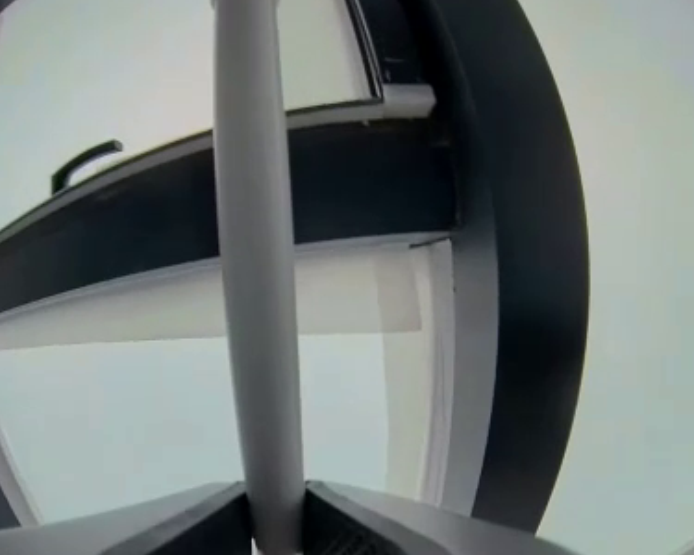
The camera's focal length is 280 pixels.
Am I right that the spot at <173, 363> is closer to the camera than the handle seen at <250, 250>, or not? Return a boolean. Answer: false
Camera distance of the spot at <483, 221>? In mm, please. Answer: approximately 176 mm
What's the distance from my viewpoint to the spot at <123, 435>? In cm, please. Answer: approximately 25.4 cm
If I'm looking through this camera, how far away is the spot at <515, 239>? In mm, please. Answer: approximately 164 mm
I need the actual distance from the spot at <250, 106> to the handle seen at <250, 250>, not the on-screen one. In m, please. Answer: approximately 0.044 m
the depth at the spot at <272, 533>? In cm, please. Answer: approximately 7.3 cm
